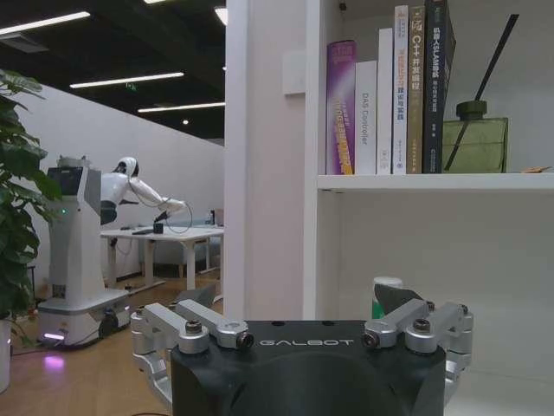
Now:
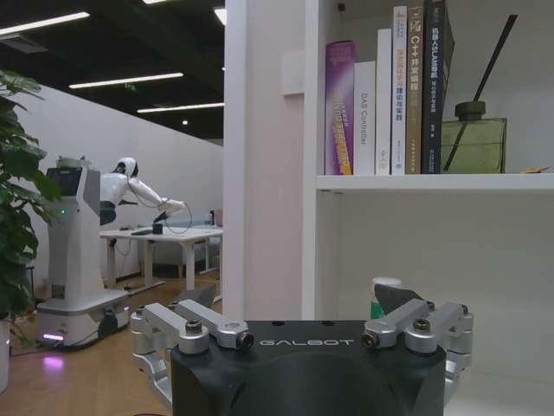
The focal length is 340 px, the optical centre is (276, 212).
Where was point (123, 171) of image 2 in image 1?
[123, 170]
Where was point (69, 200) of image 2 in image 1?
[70, 200]
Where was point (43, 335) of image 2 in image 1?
[44, 335]
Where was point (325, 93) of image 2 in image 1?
[326, 92]
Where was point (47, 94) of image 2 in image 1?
[48, 93]
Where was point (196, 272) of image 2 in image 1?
[197, 272]
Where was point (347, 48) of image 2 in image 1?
[348, 48]
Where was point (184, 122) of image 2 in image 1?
[185, 122]
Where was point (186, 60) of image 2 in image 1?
[186, 59]
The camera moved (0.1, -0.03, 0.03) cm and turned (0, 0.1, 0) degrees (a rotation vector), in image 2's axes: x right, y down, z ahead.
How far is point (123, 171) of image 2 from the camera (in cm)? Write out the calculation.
In image 1: (123, 170)
Lens distortion: small
Without the rotation = (123, 170) rotated by (0, -0.1, 0) degrees = (122, 170)
Disparity in x = 122 − 123 = -1 px, too small to triangulate
Depth by eye ≈ 283.7 cm
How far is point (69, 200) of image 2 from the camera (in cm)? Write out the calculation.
In image 1: (70, 200)
Lens distortion: small
Without the rotation = (70, 200) rotated by (0, -0.1, 0) degrees = (69, 200)
Disparity in x = 69 − 69 = 0 px, too small to triangulate
Depth by eye ≈ 227.8 cm
